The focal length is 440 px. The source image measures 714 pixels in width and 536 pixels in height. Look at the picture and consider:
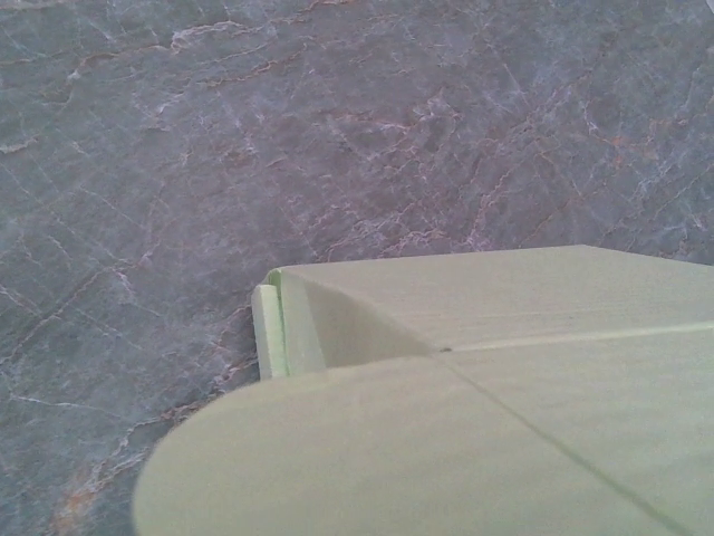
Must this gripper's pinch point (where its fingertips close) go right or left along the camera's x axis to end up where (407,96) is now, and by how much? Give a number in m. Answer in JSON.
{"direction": "right", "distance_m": 0.031}

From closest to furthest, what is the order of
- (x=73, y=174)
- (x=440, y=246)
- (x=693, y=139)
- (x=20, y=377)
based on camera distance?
(x=20, y=377)
(x=73, y=174)
(x=440, y=246)
(x=693, y=139)

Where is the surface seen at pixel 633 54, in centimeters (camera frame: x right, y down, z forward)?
(22.1, -16.9, 34.1)

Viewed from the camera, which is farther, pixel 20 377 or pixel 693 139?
pixel 693 139

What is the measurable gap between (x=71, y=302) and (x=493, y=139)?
0.236 meters

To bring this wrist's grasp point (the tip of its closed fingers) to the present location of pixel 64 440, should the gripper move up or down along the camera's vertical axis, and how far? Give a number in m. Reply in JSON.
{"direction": "down", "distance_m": 0.027}

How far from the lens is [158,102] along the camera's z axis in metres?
0.204

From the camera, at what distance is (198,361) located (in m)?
0.177

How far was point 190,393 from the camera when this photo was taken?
0.567ft

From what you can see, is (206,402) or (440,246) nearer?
(206,402)

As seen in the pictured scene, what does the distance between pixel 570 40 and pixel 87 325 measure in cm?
35.9

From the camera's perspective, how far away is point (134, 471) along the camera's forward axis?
159 mm

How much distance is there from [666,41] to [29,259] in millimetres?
471

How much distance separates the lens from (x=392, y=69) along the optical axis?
25.6cm

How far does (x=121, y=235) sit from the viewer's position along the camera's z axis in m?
0.182

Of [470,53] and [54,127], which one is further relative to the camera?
[470,53]

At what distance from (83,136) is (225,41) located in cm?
8.7

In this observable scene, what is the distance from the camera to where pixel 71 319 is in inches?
6.58

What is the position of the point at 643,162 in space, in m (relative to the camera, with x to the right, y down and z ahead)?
(0.205, -0.075, 0.306)

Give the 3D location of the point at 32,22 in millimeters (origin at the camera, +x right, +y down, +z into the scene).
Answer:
(-143, -110, 196)

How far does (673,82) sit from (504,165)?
0.675 feet

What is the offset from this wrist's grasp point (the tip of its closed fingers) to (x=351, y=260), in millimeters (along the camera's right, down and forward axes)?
(-1, -39, 118)

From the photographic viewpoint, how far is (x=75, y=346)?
16.5 centimetres

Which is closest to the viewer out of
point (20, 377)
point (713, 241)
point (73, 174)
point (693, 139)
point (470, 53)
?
point (20, 377)

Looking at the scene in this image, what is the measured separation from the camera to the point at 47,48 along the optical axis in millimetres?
194

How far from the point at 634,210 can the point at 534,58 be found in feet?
0.404

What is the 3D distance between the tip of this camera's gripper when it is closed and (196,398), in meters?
0.102
